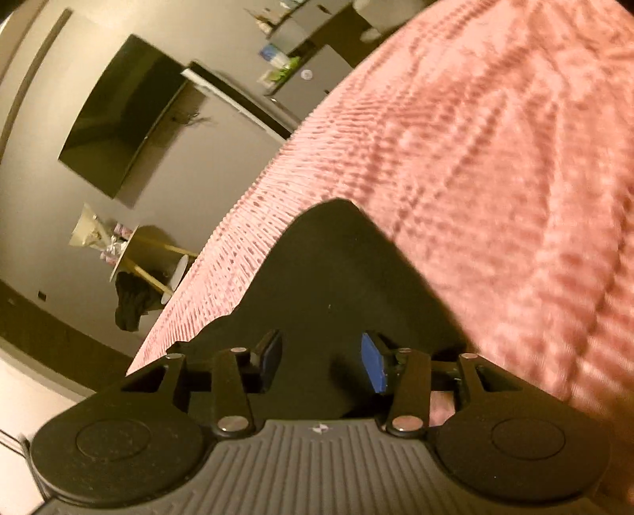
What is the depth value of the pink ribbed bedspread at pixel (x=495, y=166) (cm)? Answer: 19.7 cm
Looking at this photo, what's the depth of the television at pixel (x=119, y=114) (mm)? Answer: 1371 mm
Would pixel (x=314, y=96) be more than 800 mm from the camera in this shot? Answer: Yes
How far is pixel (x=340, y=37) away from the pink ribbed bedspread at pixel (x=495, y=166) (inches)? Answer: 59.5 in
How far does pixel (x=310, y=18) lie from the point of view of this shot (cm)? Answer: 108.6 cm
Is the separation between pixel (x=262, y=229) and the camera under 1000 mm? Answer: Yes
